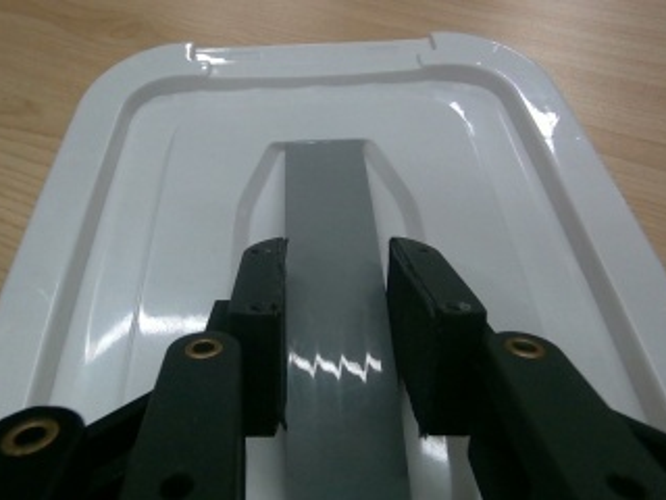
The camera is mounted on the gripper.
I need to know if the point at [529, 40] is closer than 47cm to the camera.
yes
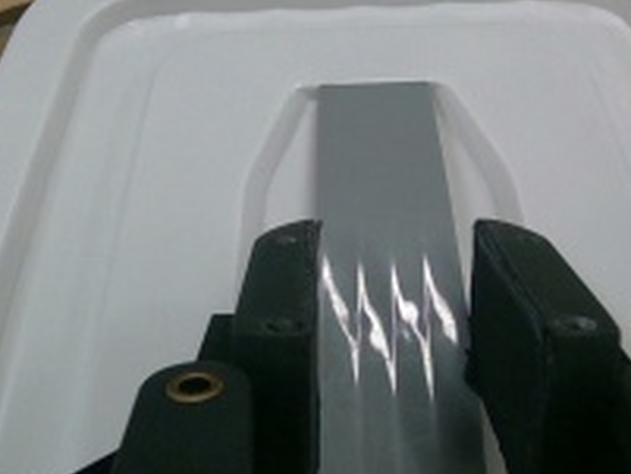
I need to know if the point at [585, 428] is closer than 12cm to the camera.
yes
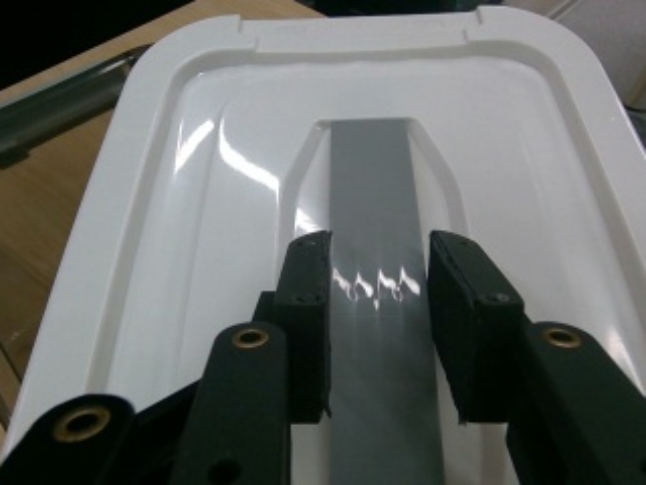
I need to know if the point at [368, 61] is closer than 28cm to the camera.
yes
